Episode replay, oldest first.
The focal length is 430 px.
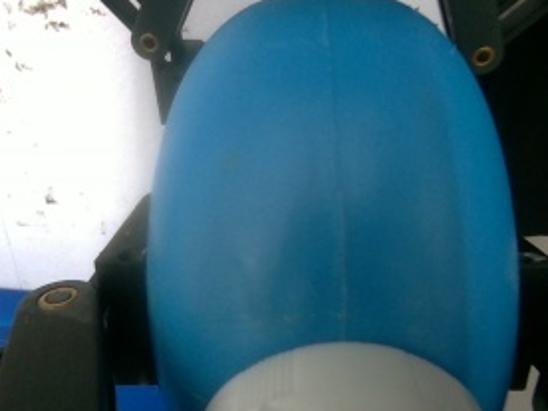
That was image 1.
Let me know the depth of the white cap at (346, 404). I'd say 51 millimeters.
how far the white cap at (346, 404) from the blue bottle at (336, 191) 29 millimeters or so.
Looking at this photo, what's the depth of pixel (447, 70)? Estimated at 73 millimeters.
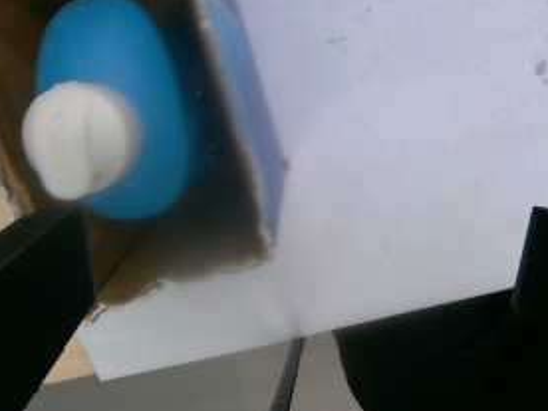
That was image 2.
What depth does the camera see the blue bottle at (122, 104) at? Maybe 131 millimeters.
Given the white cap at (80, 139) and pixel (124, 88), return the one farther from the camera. Pixel (124, 88).
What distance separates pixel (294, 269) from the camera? Its depth is about 344 millimeters.
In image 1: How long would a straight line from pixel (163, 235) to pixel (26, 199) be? About 272 millimeters, straight-line.
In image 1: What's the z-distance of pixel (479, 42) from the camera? It's roughly 91 millimeters from the lens.
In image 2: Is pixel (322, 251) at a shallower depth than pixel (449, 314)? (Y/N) Y
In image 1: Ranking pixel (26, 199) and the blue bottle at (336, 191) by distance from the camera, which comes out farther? I think pixel (26, 199).
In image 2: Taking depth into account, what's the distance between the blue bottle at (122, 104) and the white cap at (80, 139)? Close to 20 millimeters.
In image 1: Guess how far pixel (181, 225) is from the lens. Looks like 68 millimeters.
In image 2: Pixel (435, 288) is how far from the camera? Pixel (435, 288) sits about 347 millimeters away.
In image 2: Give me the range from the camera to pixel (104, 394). It's 1166 millimeters away.
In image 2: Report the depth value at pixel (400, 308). Maybe 353 millimeters.
